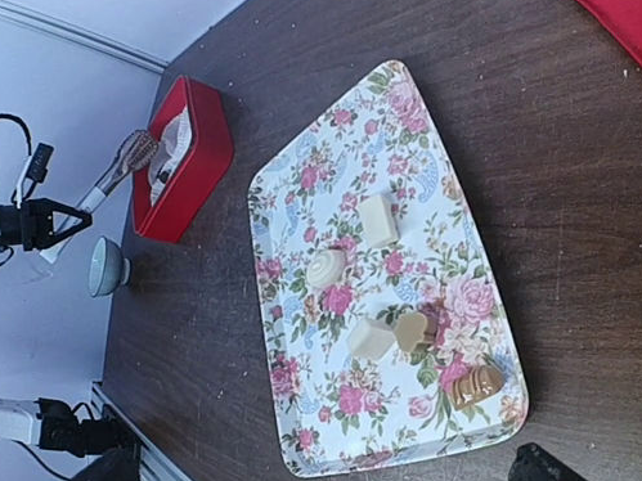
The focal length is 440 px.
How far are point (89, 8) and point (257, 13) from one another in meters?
0.41

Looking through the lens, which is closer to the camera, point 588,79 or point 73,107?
point 588,79

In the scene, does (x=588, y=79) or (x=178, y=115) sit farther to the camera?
(x=178, y=115)

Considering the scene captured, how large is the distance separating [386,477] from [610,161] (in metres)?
0.25

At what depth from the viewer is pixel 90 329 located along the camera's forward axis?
2.614 ft

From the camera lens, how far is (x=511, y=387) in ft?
0.74

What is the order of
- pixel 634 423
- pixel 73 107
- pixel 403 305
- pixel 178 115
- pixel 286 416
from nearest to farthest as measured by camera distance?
pixel 634 423 < pixel 403 305 < pixel 286 416 < pixel 178 115 < pixel 73 107

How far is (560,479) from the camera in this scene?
0.230ft

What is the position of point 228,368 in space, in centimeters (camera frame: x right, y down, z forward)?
(-9.8, 13.5, 44.2)

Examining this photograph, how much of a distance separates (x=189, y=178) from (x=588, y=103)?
443mm

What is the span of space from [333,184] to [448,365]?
185 mm

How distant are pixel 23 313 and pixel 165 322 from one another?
15.16 inches

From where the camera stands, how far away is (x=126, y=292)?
73.3 centimetres

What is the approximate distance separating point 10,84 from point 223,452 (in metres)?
0.81

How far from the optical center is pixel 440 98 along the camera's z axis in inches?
12.25

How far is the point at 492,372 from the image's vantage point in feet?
0.73

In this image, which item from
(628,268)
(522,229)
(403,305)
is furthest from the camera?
(403,305)

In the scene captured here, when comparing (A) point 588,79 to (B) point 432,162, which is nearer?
(A) point 588,79

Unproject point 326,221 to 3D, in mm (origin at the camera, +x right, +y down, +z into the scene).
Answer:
(4, -16, 370)

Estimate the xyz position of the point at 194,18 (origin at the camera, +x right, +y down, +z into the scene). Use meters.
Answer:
(-0.242, -0.429, 0.745)

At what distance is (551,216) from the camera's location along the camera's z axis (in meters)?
0.23

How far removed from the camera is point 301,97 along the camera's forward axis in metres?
0.45

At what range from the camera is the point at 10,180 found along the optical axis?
703mm
